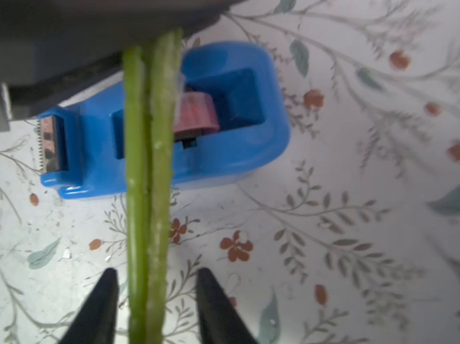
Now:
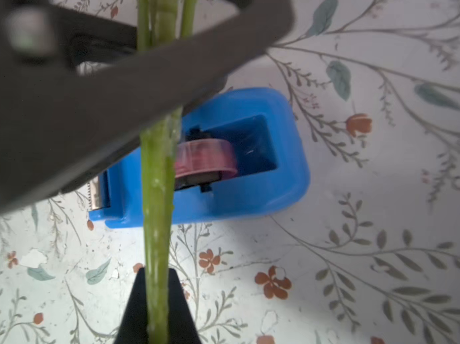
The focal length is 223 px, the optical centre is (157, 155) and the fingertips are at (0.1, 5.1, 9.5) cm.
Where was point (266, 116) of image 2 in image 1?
[254, 69]
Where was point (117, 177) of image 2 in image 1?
[77, 137]
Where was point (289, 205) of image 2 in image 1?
[270, 161]
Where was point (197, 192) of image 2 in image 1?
[179, 149]
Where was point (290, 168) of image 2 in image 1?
[274, 123]
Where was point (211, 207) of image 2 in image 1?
[191, 164]
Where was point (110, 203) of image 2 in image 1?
[68, 167]
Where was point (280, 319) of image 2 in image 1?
[242, 280]
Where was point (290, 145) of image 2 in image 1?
[274, 102]
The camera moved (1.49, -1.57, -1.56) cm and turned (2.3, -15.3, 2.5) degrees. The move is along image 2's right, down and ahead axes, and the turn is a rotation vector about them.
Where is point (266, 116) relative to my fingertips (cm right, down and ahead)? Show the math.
Same point in image 1: (254, 69)
Lens distortion: small
Without the rotation = (254, 69) rotated by (-2.3, 15.3, -2.5) degrees = (329, 59)
Parallax in x = 329 - 266 = 63 px
Pixels from centre = 329 - 157 = 172 px
Depth = (focal length * move right - pixels from centre * move ahead) / parallax = (223 * 1.49 - 172 * (-1.56)) / 63 = (332.27 - (-268.32)) / 63 = 600.59 / 63 = 9.5 cm
Right of the camera: about 4.7 cm
Down from the camera: about -1.5 cm
Offset = (right, down, depth) - fingertips = (4.7, -1.5, 9.5) - (0.1, 5.1, 9.5) = (4.6, -6.6, 0.0) cm
Would the fingertips close on that exact spot? no
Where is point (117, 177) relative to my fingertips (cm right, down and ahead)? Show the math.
Same point in image 1: (77, 137)
Lens distortion: small, but non-square pixels can throw off triangulation
Depth by eye: about 13.7 cm
Right of the camera: about -2.4 cm
Down from the camera: about 1.2 cm
Offset = (right, down, depth) - fingertips = (-2.4, 1.2, 13.7) - (0.1, 5.1, 9.5) = (-2.5, -3.9, 4.2) cm
Would the fingertips close on that exact spot? no
